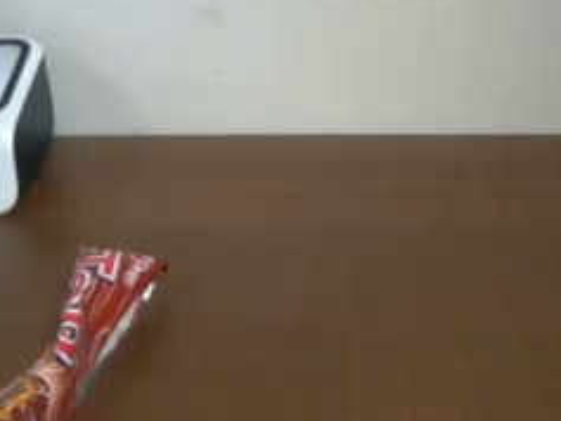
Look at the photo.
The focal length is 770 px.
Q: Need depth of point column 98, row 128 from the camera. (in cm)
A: 65.1 centimeters
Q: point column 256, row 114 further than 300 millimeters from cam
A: Yep
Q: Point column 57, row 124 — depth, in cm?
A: 65.0 centimeters
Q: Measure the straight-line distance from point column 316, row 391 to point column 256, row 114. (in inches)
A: 12.5 inches
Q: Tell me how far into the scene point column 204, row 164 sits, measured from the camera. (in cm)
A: 59.9 centimeters
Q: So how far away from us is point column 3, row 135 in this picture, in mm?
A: 506 millimeters
